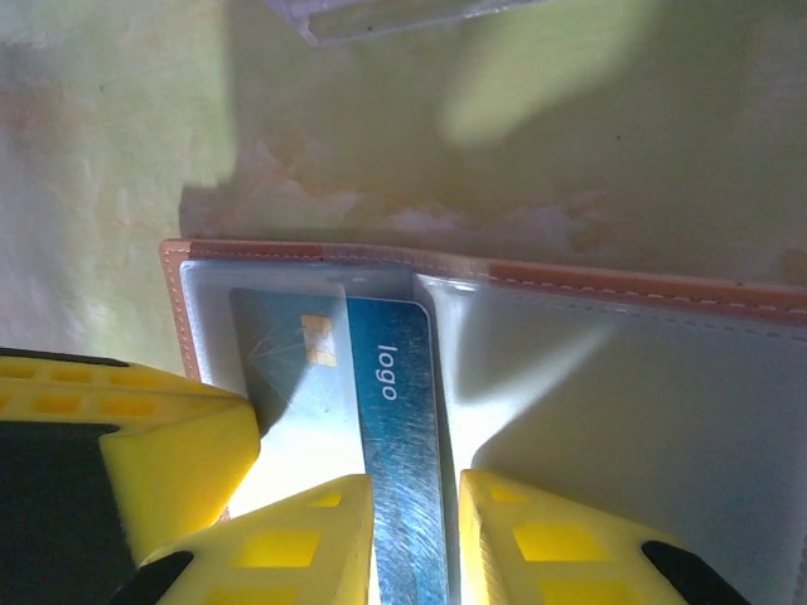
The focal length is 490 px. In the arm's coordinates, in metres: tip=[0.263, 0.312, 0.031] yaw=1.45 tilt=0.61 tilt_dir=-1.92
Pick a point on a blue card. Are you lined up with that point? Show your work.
Blue card: at (390, 378)
Going straight down, the gripper lands at: (440, 470)
Error right in the image ≈ -0.010 m
Error up in the image ≈ 0.019 m
Image right, in the arm's axes = (cos(yaw), sin(yaw)) = (cos(1.45), sin(1.45)) = (0.121, 0.993)
Image up, in the arm's axes = (-sin(yaw), cos(yaw)) = (-0.993, 0.121)
Move = error right × image right + error up × image up = -0.010 × (0.121, 0.993) + 0.019 × (-0.993, 0.121) = (-0.020, -0.008) m
Goal = tip + move = (0.263, 0.312) + (-0.020, -0.008) = (0.243, 0.304) m
Distance to move = √((-0.020)² + (-0.008)²) = 0.022 m
Lined up (within 0.02 m)? 0.022 ≥ 0.02, so no
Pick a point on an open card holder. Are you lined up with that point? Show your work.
Open card holder: at (631, 284)
Going straight down, the gripper lands at: (440, 470)
Error right in the image ≈ 0.030 m
Error up in the image ≈ 0.042 m
Image right, in the arm's axes = (cos(yaw), sin(yaw)) = (cos(1.45), sin(1.45)) = (0.121, 0.993)
Image up, in the arm's axes = (-sin(yaw), cos(yaw)) = (-0.993, 0.121)
Move = error right × image right + error up × image up = 0.030 × (0.121, 0.993) + 0.042 × (-0.993, 0.121) = (-0.038, 0.035) m
Goal = tip + move = (0.263, 0.312) + (-0.038, 0.035) = (0.225, 0.347) m
Distance to move = √((-0.038)² + 0.035²) = 0.052 m
Lined up (within 0.02 m)? 0.052 ≥ 0.02, so no
